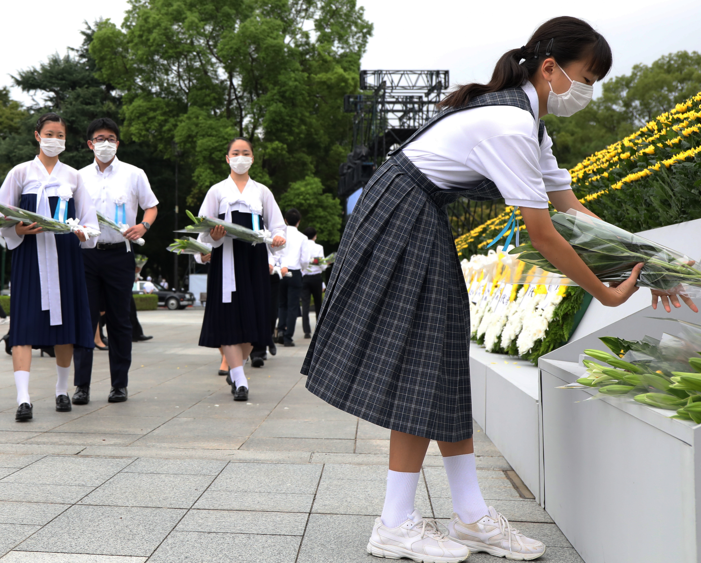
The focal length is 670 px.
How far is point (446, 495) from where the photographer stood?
122 inches

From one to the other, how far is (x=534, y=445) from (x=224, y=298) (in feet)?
10.8

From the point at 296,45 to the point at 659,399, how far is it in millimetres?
28902

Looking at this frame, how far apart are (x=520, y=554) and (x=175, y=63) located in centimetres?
2848

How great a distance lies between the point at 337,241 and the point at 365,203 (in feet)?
88.4

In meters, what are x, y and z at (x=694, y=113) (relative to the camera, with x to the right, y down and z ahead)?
(1.91, -0.93, 3.68)

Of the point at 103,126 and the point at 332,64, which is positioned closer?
the point at 103,126

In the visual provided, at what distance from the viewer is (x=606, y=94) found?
3504 centimetres

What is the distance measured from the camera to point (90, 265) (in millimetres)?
5318

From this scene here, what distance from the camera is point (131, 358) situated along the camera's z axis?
6872mm

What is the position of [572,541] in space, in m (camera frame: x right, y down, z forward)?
(0.82, 0.95, 2.44)

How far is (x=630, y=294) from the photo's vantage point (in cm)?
204

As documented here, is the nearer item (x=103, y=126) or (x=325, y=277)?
(x=103, y=126)

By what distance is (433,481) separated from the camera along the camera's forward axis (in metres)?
3.32

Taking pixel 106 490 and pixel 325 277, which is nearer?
pixel 106 490

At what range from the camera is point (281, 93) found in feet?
87.6

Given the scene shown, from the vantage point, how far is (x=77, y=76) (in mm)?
32693

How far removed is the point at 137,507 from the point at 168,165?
1323 inches

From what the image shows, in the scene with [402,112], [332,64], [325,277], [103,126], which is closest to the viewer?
[103,126]

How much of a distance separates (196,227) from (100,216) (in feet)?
2.40

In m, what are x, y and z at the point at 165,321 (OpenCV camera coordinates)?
(-4.76, 1.03, 17.21)

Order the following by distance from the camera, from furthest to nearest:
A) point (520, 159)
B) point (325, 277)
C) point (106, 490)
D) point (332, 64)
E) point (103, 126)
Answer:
1. point (325, 277)
2. point (332, 64)
3. point (103, 126)
4. point (106, 490)
5. point (520, 159)

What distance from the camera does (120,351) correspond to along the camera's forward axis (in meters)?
5.36
